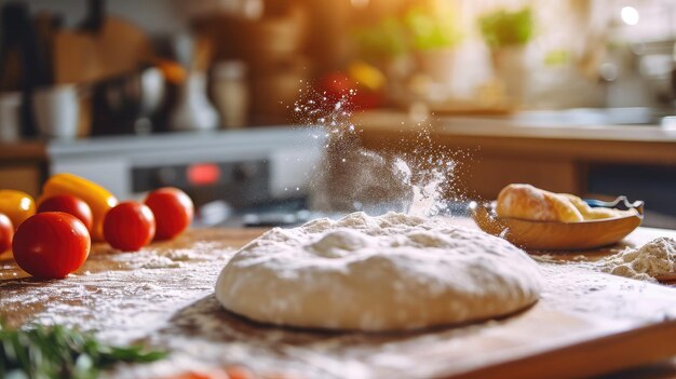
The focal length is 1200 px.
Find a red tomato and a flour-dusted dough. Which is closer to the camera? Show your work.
Red tomato: pixel (51, 244), depth ≈ 99.9 cm
Flour-dusted dough: pixel (378, 274), depth ≈ 83.8 cm
Depths: 83.8 < 99.9
Closer to the camera: flour-dusted dough
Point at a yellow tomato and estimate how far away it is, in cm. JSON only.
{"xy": [84, 194], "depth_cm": 120.6}
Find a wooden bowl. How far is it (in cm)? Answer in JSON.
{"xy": [556, 230], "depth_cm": 105.4}
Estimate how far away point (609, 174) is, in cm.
171.6
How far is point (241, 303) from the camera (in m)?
0.859
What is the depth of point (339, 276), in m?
0.838
